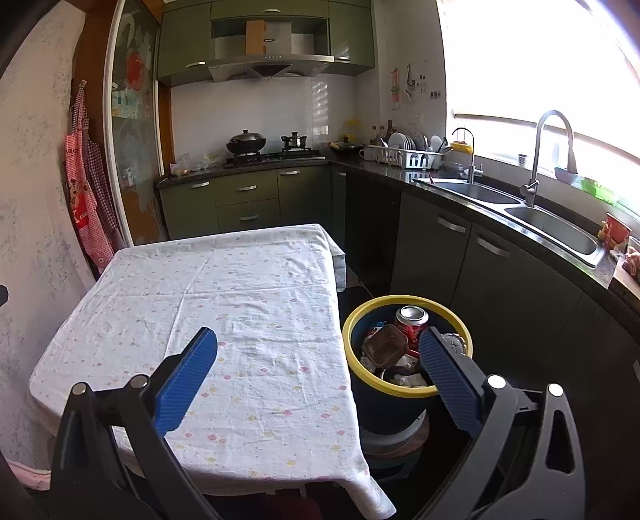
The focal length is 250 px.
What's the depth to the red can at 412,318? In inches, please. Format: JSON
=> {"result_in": 16.7}
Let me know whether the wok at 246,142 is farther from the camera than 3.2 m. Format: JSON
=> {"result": false}
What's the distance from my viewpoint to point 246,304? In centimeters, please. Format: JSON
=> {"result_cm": 40.0}
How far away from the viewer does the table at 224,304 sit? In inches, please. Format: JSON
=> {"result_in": 15.7}
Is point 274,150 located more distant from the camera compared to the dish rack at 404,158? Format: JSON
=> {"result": true}
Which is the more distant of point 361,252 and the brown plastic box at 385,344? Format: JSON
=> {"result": "point 361,252"}
